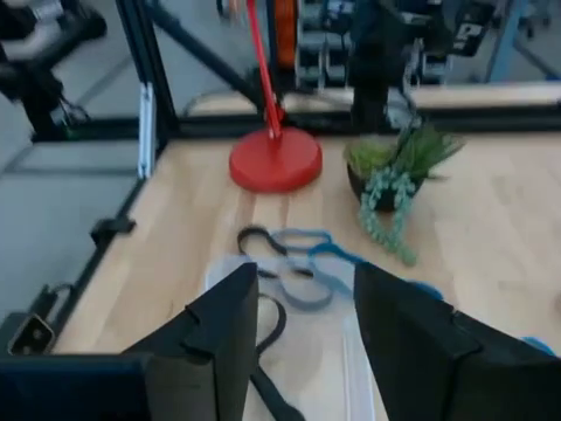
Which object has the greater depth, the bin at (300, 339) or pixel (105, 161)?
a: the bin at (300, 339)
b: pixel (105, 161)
b
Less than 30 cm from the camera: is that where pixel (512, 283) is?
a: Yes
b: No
b
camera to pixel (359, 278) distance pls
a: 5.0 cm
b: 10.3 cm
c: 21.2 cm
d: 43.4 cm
b
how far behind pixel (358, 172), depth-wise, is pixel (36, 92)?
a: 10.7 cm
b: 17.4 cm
b
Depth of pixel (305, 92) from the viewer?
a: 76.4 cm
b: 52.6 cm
a
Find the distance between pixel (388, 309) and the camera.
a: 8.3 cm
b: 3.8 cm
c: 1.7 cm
a
